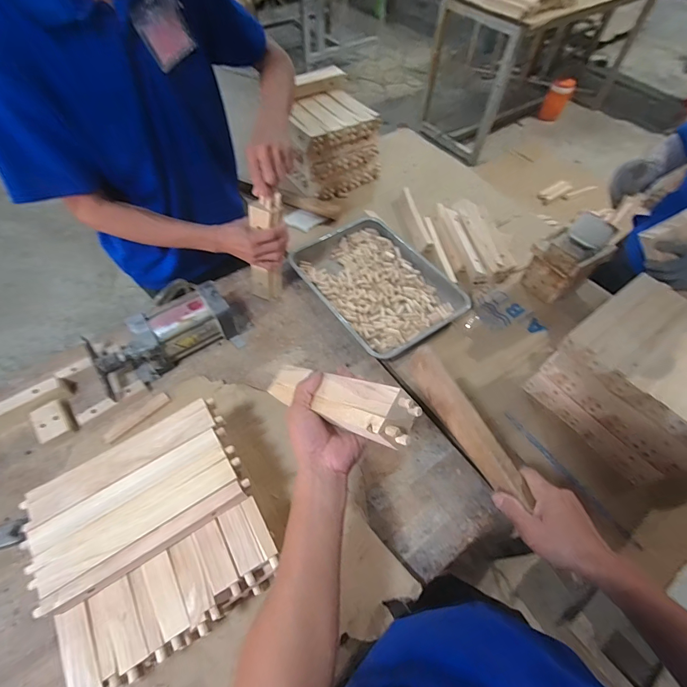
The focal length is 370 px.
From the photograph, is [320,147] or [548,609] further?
[548,609]

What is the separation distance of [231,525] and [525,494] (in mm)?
406

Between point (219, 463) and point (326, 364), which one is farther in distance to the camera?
point (326, 364)

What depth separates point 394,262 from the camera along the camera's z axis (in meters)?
0.968

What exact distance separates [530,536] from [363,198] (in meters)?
0.979

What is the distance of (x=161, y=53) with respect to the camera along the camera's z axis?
0.620 meters

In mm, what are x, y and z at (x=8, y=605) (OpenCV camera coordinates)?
(-502, 392, 556)

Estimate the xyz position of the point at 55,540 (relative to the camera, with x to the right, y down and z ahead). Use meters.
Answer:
(-0.357, 0.245, 0.461)

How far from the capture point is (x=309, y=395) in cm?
47.8

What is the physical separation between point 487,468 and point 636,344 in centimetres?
34.5

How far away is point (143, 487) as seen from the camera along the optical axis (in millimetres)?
497

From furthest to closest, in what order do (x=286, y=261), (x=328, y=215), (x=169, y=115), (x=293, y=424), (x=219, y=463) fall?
(x=328, y=215) > (x=286, y=261) > (x=169, y=115) > (x=219, y=463) > (x=293, y=424)

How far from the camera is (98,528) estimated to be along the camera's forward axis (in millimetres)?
469

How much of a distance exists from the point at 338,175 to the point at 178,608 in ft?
3.482

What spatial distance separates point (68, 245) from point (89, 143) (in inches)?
75.15

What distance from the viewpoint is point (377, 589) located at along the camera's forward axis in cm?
56.2

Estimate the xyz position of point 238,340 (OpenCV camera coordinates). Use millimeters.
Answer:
(-232, -8, 823)

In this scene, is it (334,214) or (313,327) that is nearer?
(313,327)

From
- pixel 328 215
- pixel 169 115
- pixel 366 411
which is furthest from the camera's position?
pixel 328 215

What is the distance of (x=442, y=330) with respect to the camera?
875 mm

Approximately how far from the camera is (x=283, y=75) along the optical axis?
73.5 cm

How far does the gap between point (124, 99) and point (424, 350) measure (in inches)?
25.53

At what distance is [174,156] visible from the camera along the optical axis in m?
0.727
